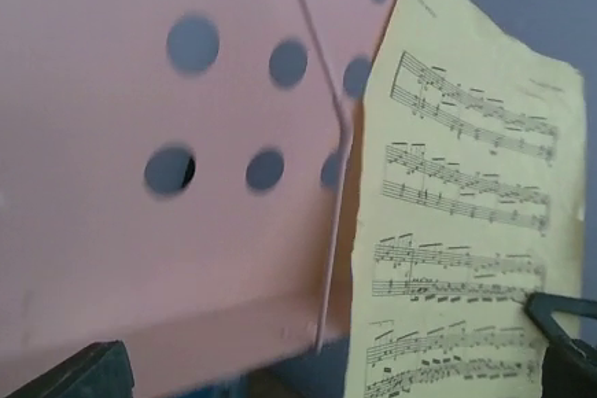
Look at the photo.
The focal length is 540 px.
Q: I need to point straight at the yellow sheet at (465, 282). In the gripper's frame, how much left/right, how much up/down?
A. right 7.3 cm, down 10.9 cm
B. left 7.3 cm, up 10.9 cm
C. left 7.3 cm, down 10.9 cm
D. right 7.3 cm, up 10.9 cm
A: A
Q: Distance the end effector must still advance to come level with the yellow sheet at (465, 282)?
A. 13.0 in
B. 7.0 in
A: B
